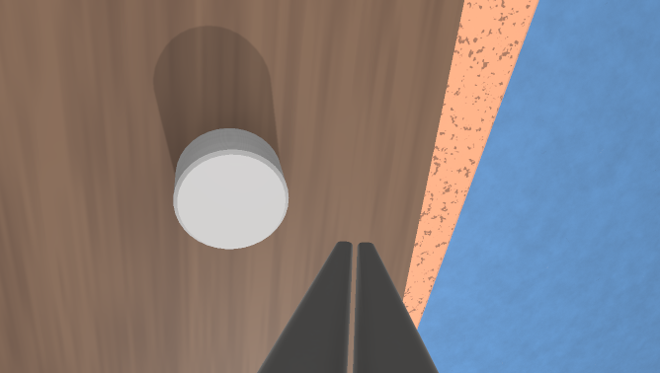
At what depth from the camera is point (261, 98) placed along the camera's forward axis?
0.599 feet

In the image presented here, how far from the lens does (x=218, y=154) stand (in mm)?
167

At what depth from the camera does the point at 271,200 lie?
0.18 metres

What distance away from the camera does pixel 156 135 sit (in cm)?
18.1

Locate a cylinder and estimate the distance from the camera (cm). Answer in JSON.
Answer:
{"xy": [229, 188], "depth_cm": 17.2}

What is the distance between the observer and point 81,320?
0.21m

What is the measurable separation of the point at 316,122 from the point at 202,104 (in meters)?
0.04

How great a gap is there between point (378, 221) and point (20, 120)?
12.7 cm

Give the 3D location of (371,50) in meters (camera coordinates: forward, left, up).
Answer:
(0.183, -0.014, 0.046)

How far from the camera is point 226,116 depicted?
18.3cm

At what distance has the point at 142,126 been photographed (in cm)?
17.9

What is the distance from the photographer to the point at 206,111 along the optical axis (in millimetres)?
181

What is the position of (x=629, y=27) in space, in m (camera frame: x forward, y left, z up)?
(1.236, -0.694, 0.369)
